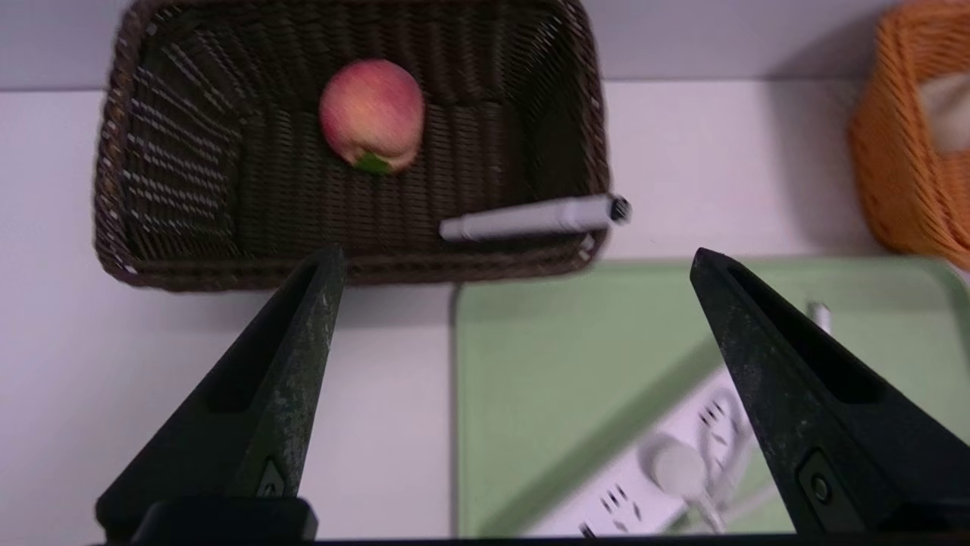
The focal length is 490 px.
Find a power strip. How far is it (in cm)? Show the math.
Location: (617, 506)
Endpoints: (624, 450), (680, 515)
Span in pixels = sqrt((680 - 624)^2 + (515 - 450)^2) = 86 px
Actual span: about 5.1 cm
Distance = focal length * actual span / span in pixels = 490 * 5.1 / 86 = 29.1 cm
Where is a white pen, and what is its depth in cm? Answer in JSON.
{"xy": [574, 214], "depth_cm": 26.5}
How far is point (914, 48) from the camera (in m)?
0.347
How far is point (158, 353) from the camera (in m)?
0.359
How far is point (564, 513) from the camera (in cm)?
30.1
